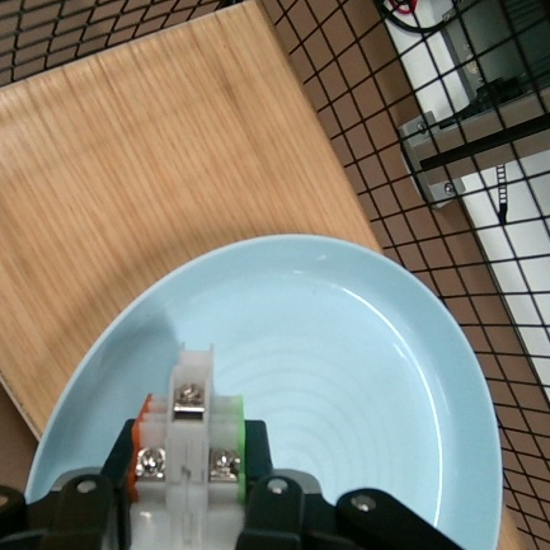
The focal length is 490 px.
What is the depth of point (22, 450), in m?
0.29
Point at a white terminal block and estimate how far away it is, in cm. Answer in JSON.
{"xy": [188, 507], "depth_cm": 12.7}
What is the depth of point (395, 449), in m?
0.21
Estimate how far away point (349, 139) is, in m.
0.41
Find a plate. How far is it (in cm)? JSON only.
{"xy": [341, 352], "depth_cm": 19.9}
